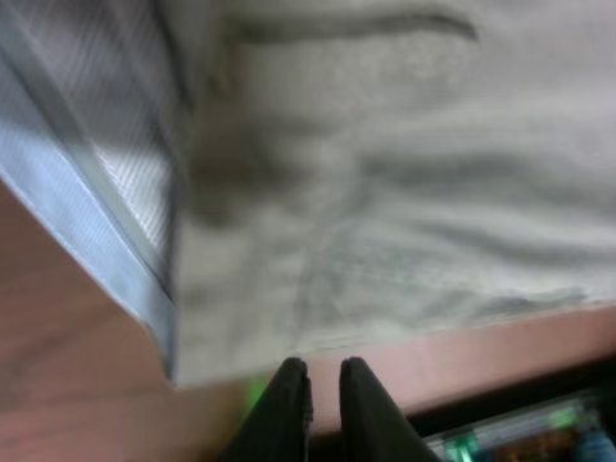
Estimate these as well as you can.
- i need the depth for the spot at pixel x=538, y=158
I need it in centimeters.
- 12.6 cm
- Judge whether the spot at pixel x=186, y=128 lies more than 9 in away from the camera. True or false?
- false
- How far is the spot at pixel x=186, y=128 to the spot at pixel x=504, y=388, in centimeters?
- 28.4 cm
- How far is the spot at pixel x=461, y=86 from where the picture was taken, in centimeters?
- 10.3 cm
